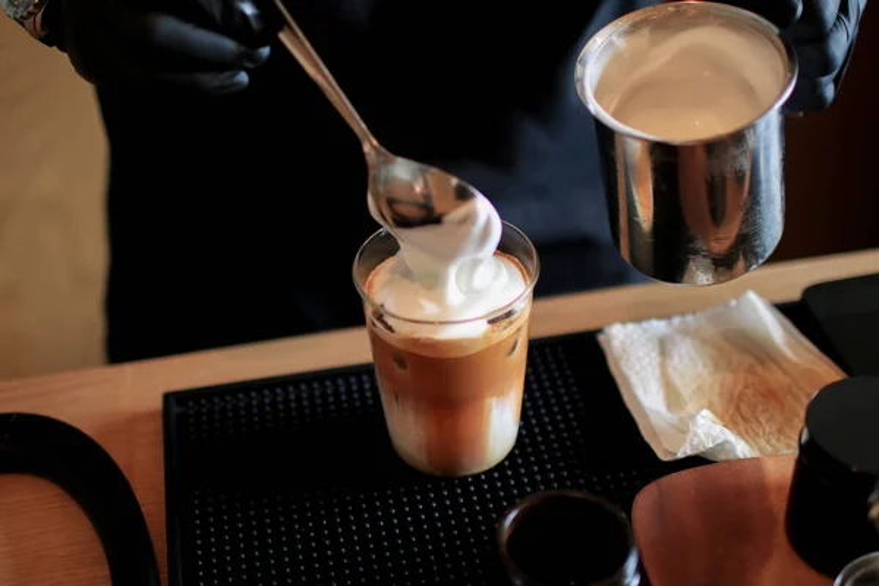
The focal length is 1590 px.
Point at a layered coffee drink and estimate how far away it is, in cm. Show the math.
Location: (449, 337)
Edge pixels: (451, 214), (451, 475)
Size in the image = 475 - 214 = 261 px
Real size ≈ 11.9 cm
Depth = focal length · real size / size in the image = 1590 · 11.9 / 261 = 72.5 cm
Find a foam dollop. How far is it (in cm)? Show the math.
Location: (447, 273)
Edge pixels: (381, 305), (500, 239)
Size in the image = √((500 - 381)² + (305 - 239)²) = 136 px
Real size ≈ 6.1 cm
Depth = focal length · real size / size in the image = 1590 · 6.1 / 136 = 71.3 cm
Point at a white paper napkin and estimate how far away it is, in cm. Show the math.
Location: (717, 380)
Edge pixels: (611, 371), (843, 377)
Size in the image = √((843 - 611)² + (377 - 371)²) = 232 px
Real size ≈ 11.6 cm
Depth = focal length · real size / size in the image = 1590 · 11.6 / 232 = 79.5 cm
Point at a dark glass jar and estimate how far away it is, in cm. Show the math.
Location: (837, 476)
Edge pixels: (825, 575), (850, 378)
Size in the image = √((850 - 825)² + (575 - 378)²) = 199 px
Real size ≈ 8.2 cm
Depth = focal length · real size / size in the image = 1590 · 8.2 / 199 = 65.5 cm
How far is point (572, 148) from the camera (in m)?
0.889
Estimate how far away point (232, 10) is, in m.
0.704
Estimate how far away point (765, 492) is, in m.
0.721
